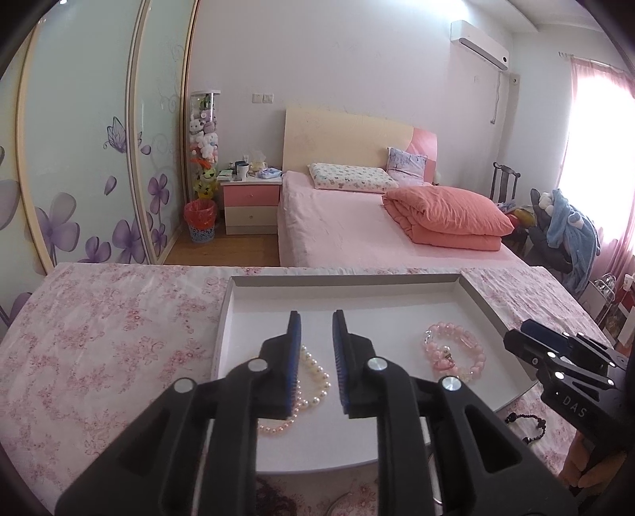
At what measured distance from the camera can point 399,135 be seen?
6.374 ft

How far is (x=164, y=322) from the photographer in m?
0.235

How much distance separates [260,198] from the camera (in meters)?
1.776

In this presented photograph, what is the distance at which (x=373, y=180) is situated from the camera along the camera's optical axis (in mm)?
1711

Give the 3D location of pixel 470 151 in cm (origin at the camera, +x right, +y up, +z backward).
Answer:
(176.2, 122.8, -219.0)

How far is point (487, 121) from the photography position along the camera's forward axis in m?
1.995

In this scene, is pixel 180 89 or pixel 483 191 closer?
pixel 180 89

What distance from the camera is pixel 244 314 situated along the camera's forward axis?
0.859ft

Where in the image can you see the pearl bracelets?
(317, 381)

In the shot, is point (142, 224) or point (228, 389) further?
point (142, 224)

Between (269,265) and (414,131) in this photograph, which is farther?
(414,131)

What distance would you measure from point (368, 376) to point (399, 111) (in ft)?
7.929

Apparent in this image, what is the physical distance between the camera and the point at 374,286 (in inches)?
12.04

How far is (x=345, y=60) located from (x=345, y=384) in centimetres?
231.3

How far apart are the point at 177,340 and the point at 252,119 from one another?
2015mm

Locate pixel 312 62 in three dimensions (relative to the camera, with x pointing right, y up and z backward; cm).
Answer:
(-3.4, 164.0, -155.4)

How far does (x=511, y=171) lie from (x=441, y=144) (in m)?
0.852

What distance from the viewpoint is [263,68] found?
152.0 centimetres
